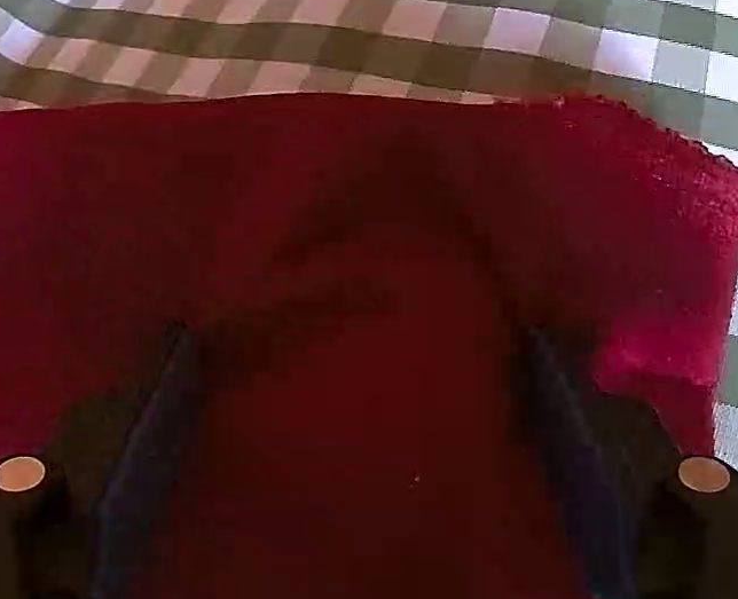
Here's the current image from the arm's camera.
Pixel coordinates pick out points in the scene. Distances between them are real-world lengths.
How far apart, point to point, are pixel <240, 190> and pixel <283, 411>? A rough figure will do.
It comes to 5 cm.

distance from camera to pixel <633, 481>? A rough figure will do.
8 cm, roughly.

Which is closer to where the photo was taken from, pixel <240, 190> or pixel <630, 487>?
Pixel <630, 487>, by the look of it.

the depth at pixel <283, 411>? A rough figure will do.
12 cm or so.

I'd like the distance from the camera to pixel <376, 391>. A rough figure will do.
Close to 12 cm.

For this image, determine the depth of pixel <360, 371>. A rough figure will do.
Roughly 12 cm.

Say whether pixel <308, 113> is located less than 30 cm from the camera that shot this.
yep

